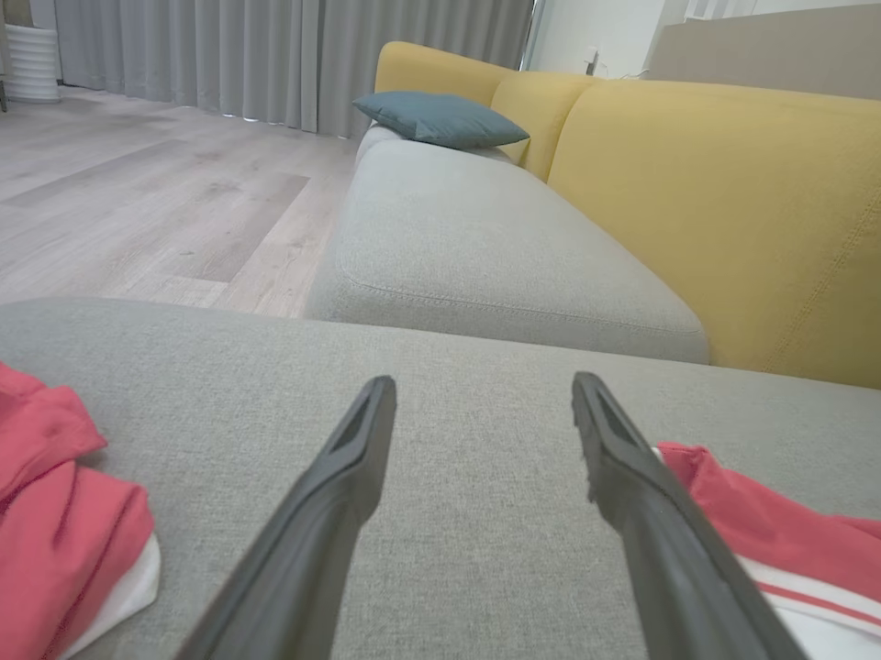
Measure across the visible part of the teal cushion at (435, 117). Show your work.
True size: about 65.7 cm
Opposite edges: (353, 101), (528, 136)
Size in pixels = sqrt((528 - 353)^2 + (136 - 101)^2) = 178 px
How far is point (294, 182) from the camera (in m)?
1.996
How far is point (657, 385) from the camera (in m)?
0.377
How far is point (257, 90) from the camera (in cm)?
305.3
